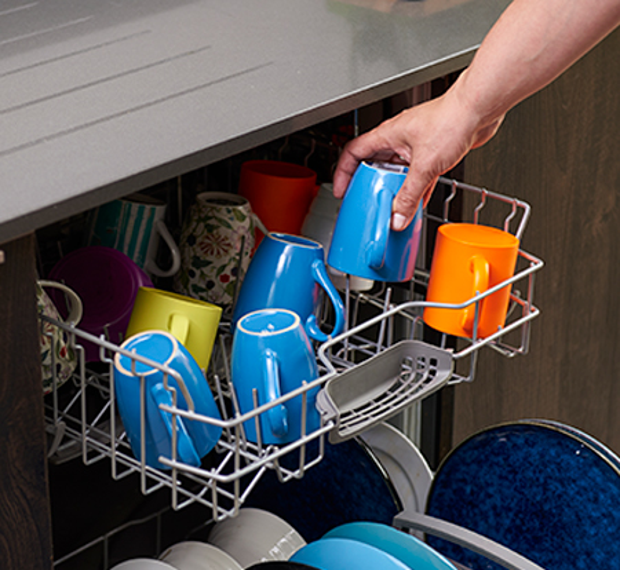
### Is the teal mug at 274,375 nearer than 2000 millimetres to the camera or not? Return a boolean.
true

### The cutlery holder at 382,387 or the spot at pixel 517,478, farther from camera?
The spot at pixel 517,478, it's more distant.

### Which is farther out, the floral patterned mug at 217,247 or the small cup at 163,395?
The floral patterned mug is the farther one.

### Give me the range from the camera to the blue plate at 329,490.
1418 millimetres, roughly.

